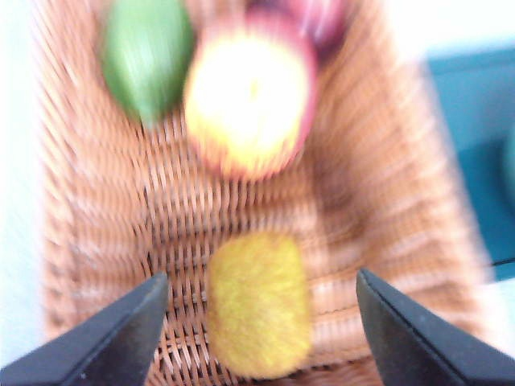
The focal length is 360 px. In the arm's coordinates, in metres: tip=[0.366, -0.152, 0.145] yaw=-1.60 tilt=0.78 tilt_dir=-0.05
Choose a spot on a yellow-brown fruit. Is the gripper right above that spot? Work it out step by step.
Yellow-brown fruit: at (259, 305)
Spot straight below the gripper: (264, 303)
Gap right in the picture: about -0.003 m
Gap up in the picture: about -0.001 m
Picture right, in the arm's axes = (cos(yaw), sin(yaw)) = (cos(-1.60), sin(-1.60)) = (-0.029, -1.000)
Picture up, in the arm's axes = (-sin(yaw), cos(yaw)) = (1.000, -0.029)
Move = gap right * picture right + gap up * picture up = -0.003 * (-0.029, -1.000) + (-0.001) * (1.000, -0.029) = (-0.001, 0.003) m
Goal = tip + move = (0.366, -0.152) + (-0.001, 0.003) = (0.365, -0.149) m
Length of the move = sqrt((-0.001)^2 + 0.003^2) = 0.003 m
Lined up (within 0.02 m)? 0.003 < 0.02, so yes
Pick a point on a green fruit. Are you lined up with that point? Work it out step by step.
Green fruit: at (146, 57)
Spot straight below the gripper: (264, 303)
Gap right in the picture: about -0.066 m
Gap up in the picture: about 0.133 m
Picture right, in the arm's axes = (cos(yaw), sin(yaw)) = (cos(-1.60), sin(-1.60)) = (-0.029, -1.000)
Picture up, in the arm's axes = (-sin(yaw), cos(yaw)) = (1.000, -0.029)
Move = gap right * picture right + gap up * picture up = -0.066 * (-0.029, -1.000) + 0.133 * (1.000, -0.029) = (0.135, 0.062) m
Goal = tip + move = (0.366, -0.152) + (0.135, 0.062) = (0.501, -0.090) m
Length of the move = sqrt(0.135^2 + 0.062^2) = 0.149 m
Lined up (within 0.02 m)? 0.149 >= 0.02, so no
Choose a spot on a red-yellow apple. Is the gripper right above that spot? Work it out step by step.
Red-yellow apple: at (250, 104)
Spot straight below the gripper: (264, 303)
Gap right in the picture: about -0.007 m
Gap up in the picture: about 0.094 m
Picture right, in the arm's axes = (cos(yaw), sin(yaw)) = (cos(-1.60), sin(-1.60)) = (-0.029, -1.000)
Picture up, in the arm's axes = (-sin(yaw), cos(yaw)) = (1.000, -0.029)
Move = gap right * picture right + gap up * picture up = -0.007 * (-0.029, -1.000) + 0.094 * (1.000, -0.029) = (0.094, 0.004) m
Goal = tip + move = (0.366, -0.152) + (0.094, 0.004) = (0.460, -0.148) m
Length of the move = sqrt(0.094^2 + 0.004^2) = 0.094 m
Lined up (within 0.02 m)? 0.094 >= 0.02, so no
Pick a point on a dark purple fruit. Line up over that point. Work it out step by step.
Dark purple fruit: at (322, 20)
Spot straight below the gripper: (264, 303)
Gap right in the picture: about 0.033 m
Gap up in the picture: about 0.155 m
Picture right, in the arm's axes = (cos(yaw), sin(yaw)) = (cos(-1.60), sin(-1.60)) = (-0.029, -1.000)
Picture up, in the arm's axes = (-sin(yaw), cos(yaw)) = (1.000, -0.029)
Move = gap right * picture right + gap up * picture up = 0.033 * (-0.029, -1.000) + 0.155 * (1.000, -0.029) = (0.154, -0.037) m
Goal = tip + move = (0.366, -0.152) + (0.154, -0.037) = (0.520, -0.189) m
Length of the move = sqrt(0.154^2 + (-0.037)^2) = 0.158 m
Lined up before the move (within 0.02 m)? 0.158 >= 0.02, so no
